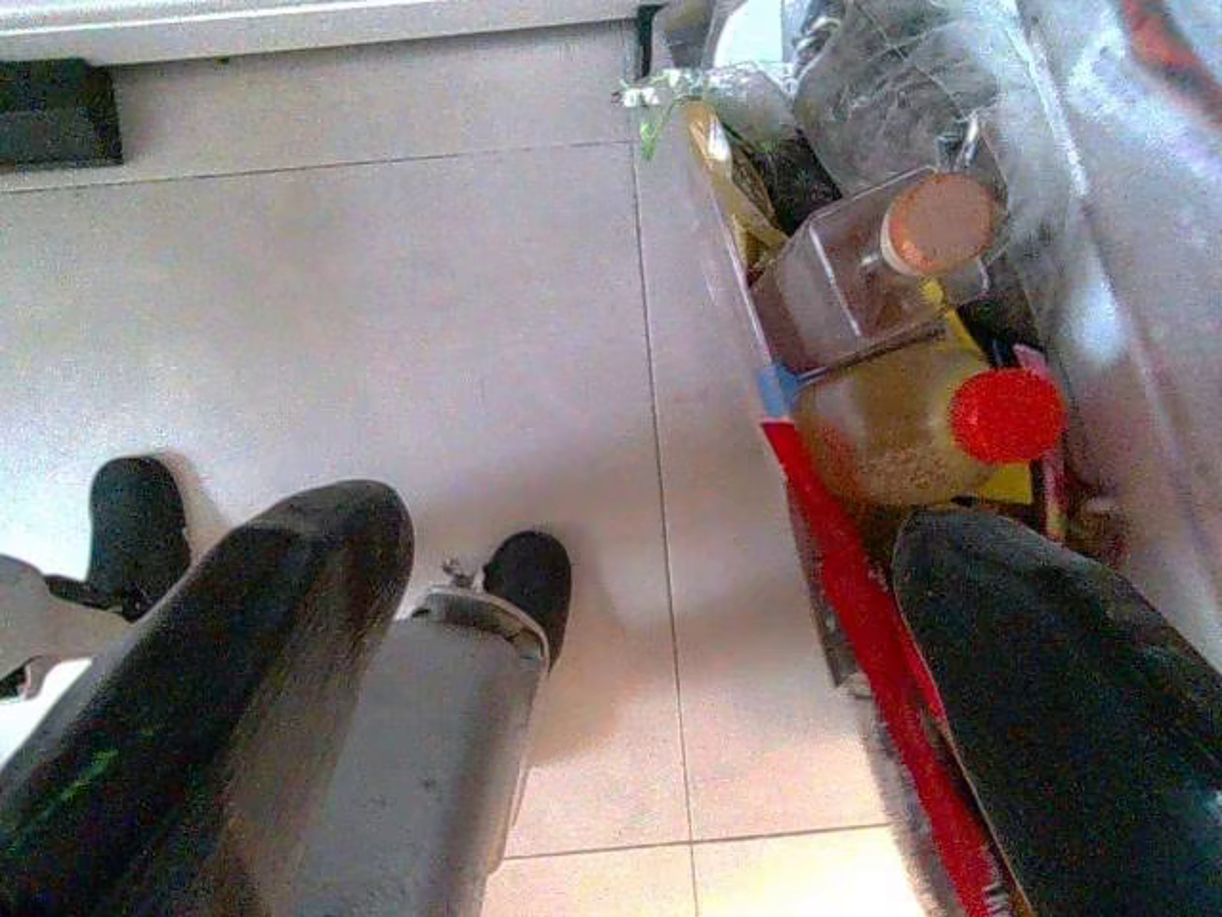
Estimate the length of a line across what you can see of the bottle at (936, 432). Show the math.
Physical size ~ 6.2 cm
Opposite edges: (905, 348), (960, 493)
Apparent size = sqrt((960 - 905)**2 + (493 - 348)**2) = 155 px
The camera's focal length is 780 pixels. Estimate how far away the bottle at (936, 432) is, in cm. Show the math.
Depth = focal length * physical size / apparent size = 780 * 6.2 / 155 = 31.2 cm
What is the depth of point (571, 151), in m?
0.630
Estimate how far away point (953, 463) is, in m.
0.297
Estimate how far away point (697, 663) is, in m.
0.670
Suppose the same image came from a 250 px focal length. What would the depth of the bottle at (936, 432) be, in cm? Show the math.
Depth = focal length * physical size / apparent size = 250 * 6.2 / 155 = 10.0 cm
